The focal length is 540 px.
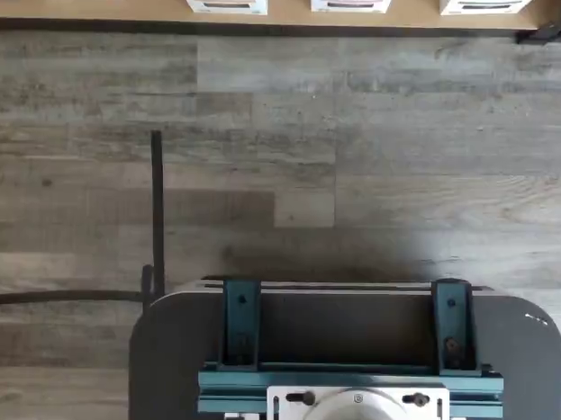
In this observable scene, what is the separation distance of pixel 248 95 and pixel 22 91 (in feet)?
1.307

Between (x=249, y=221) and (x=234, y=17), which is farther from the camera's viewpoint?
(x=249, y=221)

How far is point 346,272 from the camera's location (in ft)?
3.129

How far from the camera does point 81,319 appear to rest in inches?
38.62

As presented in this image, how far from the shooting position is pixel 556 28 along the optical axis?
33.45 inches

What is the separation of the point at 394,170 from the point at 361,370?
44.5 cm

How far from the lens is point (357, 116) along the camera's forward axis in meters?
0.948

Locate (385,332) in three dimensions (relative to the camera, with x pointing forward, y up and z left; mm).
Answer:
(632, -143, -123)

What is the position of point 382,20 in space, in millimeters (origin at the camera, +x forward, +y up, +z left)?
(873, 302, -162)

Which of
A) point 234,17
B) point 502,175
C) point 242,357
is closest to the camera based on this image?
point 242,357

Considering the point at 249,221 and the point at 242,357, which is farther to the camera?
the point at 249,221

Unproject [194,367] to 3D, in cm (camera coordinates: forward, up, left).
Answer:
(64.2, -18.6, 10.2)

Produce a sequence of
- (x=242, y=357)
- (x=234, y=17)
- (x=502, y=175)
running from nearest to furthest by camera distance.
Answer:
(x=242, y=357), (x=234, y=17), (x=502, y=175)

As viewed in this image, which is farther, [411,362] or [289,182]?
[289,182]

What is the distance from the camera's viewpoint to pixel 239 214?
0.962m

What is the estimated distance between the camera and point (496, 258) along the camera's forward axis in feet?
3.096

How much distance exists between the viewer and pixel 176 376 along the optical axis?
0.644 meters

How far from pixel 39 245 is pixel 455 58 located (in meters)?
0.800

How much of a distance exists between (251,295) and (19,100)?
25.11 inches

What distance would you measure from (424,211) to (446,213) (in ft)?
0.123

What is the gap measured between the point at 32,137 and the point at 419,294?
729 millimetres

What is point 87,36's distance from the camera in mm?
970

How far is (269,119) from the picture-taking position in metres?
0.956
